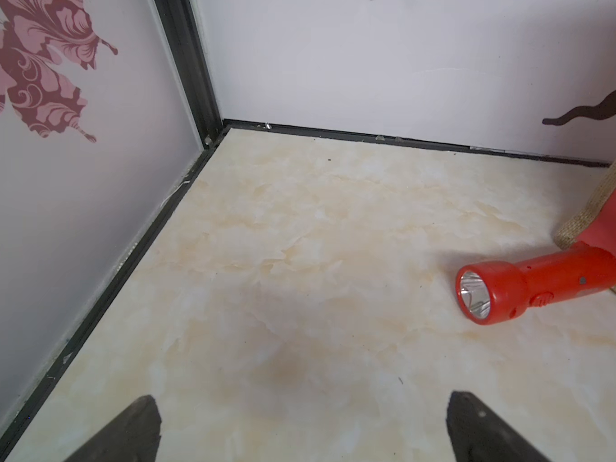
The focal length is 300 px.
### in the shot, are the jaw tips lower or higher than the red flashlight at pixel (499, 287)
lower

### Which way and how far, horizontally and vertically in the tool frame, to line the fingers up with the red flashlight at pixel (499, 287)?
14.4 centimeters to the right / 3.7 centimeters down

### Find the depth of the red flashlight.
21.8 centimeters

